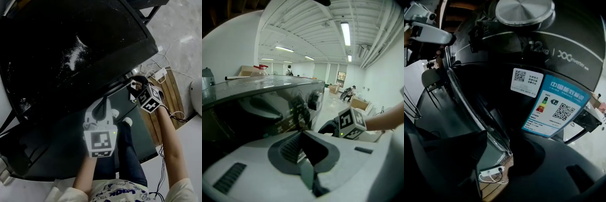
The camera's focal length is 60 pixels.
The camera is separated from the QR sticker @ x=526, y=81 by 7 centimetres.
The segment joining the QR sticker @ x=526, y=81 and point x=447, y=121 has a length of 116 centimetres.
As for point x=454, y=107 and point x=447, y=121, the farther away is point x=454, y=107.
